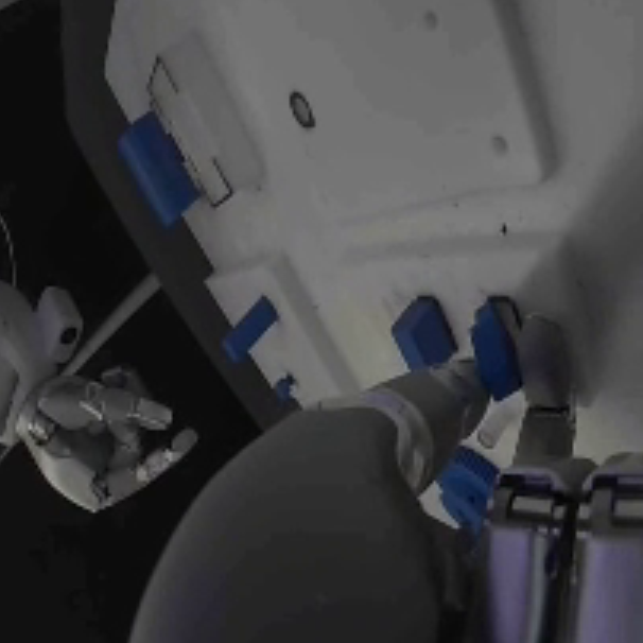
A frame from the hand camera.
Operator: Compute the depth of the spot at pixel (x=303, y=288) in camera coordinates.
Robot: 11.0 inches
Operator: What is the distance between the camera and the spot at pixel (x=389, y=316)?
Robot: 7.8 inches
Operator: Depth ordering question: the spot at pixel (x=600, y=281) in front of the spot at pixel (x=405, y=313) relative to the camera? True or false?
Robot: true
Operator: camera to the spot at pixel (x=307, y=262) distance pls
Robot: 10.1 inches
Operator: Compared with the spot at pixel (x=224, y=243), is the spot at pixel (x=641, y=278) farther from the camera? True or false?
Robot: false
